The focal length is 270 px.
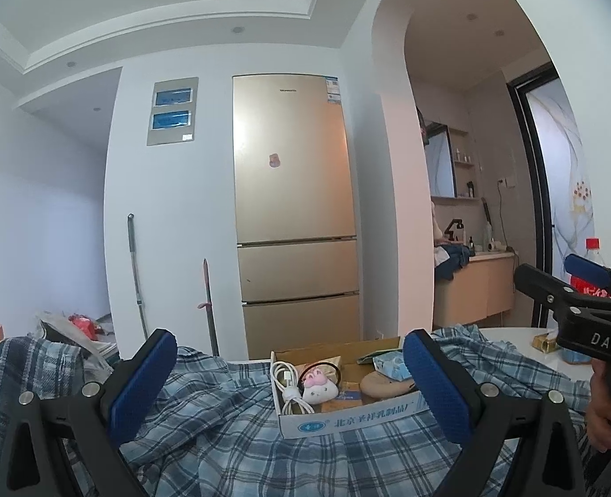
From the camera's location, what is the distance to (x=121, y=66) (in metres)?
1.397

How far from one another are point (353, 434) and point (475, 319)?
160.1 centimetres

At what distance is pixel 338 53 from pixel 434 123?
0.935m

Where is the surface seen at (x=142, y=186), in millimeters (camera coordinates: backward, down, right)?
(-1477, -396, -1027)

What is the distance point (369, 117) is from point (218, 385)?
5.187 feet

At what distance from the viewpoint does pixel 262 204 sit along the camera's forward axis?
1128 millimetres

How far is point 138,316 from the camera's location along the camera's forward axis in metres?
1.480

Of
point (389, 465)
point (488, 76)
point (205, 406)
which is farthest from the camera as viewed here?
point (488, 76)

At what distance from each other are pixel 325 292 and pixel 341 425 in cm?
91.4

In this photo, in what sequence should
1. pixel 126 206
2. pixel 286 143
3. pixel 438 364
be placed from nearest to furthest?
pixel 438 364 < pixel 286 143 < pixel 126 206

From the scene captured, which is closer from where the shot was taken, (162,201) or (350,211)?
(350,211)

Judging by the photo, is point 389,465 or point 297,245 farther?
point 297,245

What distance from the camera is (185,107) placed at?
1.515 m

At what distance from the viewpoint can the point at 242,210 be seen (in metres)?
1.112

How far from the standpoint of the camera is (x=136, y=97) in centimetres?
143.4

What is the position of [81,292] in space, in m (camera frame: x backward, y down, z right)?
(-2.419, 0.522, -2.653)

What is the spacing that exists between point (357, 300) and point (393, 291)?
0.304 meters

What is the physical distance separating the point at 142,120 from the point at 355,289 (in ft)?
5.585

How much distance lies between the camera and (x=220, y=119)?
1570mm

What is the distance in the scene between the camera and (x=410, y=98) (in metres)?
1.352

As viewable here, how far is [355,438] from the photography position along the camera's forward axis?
25.9 centimetres

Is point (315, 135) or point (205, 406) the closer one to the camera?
point (205, 406)

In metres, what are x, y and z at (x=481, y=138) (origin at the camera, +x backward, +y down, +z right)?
(-1.883, -0.959, 1.555)
